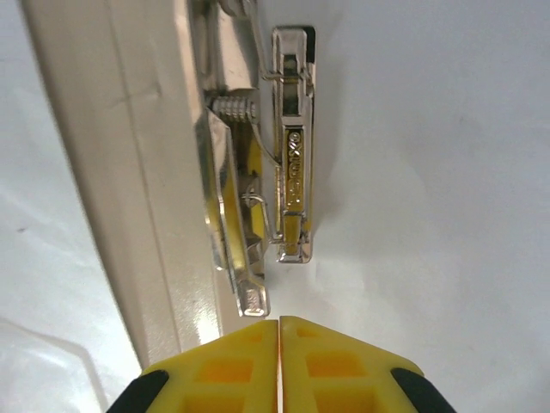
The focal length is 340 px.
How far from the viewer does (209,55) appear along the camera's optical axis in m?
0.084

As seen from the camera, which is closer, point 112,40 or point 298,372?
point 298,372

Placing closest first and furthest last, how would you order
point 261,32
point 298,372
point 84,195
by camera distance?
point 298,372 < point 261,32 < point 84,195

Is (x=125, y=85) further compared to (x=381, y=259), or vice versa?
(x=381, y=259)

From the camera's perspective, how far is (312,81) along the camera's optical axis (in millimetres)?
88

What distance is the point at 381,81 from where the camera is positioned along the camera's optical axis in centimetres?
8.9

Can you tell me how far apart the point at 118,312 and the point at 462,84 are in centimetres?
14.3

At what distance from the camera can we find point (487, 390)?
0.483 ft

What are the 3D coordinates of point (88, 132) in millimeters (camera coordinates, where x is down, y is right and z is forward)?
(-22, -55, 98)

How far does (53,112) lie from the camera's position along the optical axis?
0.096m

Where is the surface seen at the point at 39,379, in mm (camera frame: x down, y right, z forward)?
(82, -112, 158)

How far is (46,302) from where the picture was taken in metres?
0.133

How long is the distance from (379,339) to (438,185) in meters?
0.069

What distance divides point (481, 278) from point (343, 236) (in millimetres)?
53

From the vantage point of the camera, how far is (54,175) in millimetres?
106

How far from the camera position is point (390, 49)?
8.5cm

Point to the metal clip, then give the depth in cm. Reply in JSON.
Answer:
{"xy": [292, 164], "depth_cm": 9.8}

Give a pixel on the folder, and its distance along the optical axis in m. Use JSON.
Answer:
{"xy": [130, 155], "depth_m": 0.101}

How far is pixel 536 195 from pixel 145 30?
122mm
